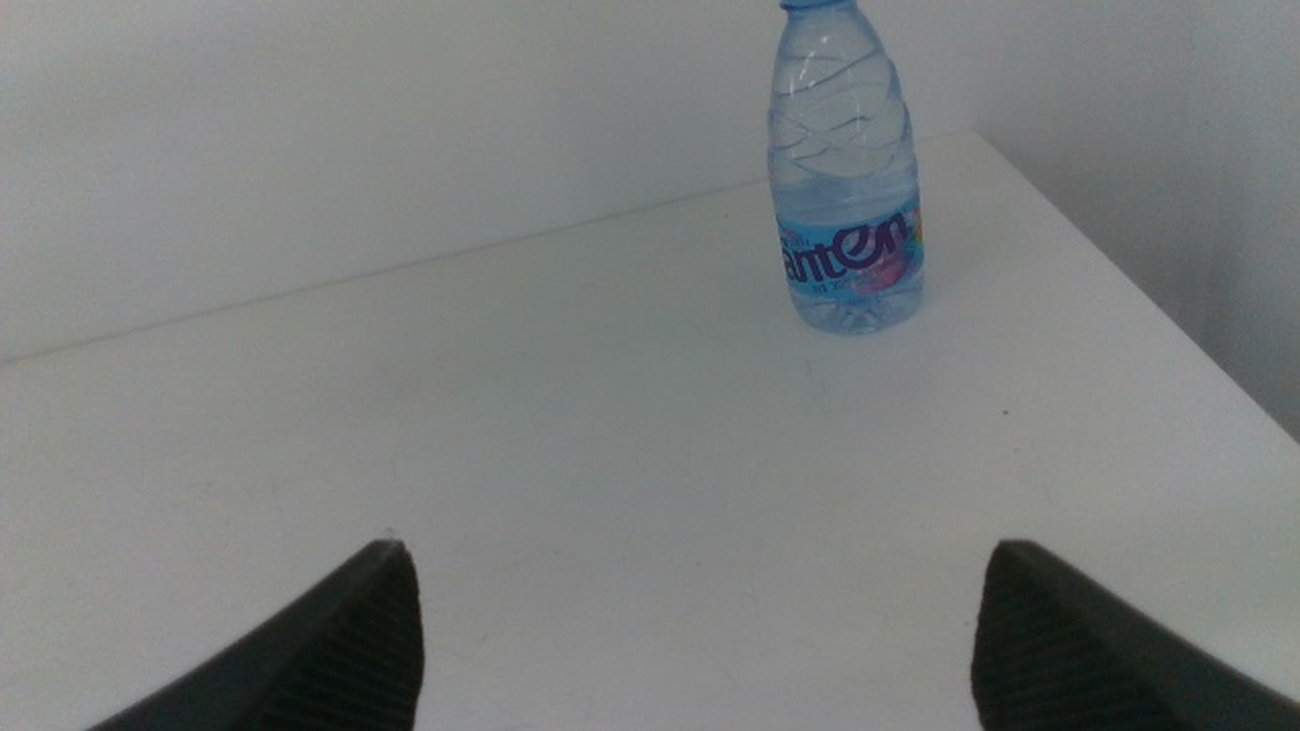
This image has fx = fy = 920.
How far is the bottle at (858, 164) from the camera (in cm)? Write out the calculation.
Real size ≈ 6.3 cm
Edges: (770, 171), (914, 160)
Size in the image = √((914 − 770)² + (171 − 160)²) = 144 px
Depth = focal length × real size / size in the image = 920 × 6.3 / 144 = 40.2 cm
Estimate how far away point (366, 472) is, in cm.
43.4
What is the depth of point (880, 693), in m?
0.28
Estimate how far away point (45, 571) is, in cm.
42.5
